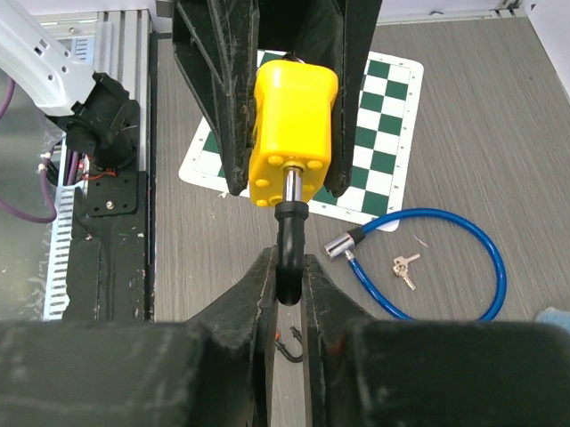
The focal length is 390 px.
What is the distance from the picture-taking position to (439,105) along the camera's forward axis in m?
0.645

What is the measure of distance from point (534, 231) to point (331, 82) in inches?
22.11

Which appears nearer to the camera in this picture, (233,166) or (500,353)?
(500,353)

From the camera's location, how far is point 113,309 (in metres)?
0.507

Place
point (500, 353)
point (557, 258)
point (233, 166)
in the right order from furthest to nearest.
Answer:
1. point (557, 258)
2. point (233, 166)
3. point (500, 353)

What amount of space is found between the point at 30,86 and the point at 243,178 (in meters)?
0.396

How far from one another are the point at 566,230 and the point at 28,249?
77.7 cm

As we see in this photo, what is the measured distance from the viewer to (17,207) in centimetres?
56.3

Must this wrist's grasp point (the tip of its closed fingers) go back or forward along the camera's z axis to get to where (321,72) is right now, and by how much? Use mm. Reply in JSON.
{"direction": "back", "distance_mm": 21}

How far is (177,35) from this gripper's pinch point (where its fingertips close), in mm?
109

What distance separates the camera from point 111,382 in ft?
0.104

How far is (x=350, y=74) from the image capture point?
0.142 metres

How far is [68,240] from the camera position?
0.541 m

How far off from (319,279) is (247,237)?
17.54 inches

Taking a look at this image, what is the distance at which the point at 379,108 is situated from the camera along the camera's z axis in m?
0.639

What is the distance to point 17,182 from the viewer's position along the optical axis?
22.84 inches

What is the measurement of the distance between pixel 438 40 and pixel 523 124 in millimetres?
221

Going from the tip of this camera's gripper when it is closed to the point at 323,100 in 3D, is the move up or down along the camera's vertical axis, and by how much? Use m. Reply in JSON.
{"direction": "up", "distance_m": 0.054}

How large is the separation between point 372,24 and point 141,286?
1.542ft

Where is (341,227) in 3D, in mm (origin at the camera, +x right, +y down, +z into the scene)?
(82, 20, 556)

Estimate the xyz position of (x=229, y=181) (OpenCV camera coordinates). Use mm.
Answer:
(-22, -13, 151)

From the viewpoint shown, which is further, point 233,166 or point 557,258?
point 557,258

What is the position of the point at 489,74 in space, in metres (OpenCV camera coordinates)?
(0.367, -0.250, 0.675)

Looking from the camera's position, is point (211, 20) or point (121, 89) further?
point (121, 89)

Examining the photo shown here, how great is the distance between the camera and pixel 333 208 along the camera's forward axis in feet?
1.859

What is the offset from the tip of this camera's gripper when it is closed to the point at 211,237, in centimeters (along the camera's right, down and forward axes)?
(-10.5, 1.7, 39.9)

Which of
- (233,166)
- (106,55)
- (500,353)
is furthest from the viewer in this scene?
(106,55)
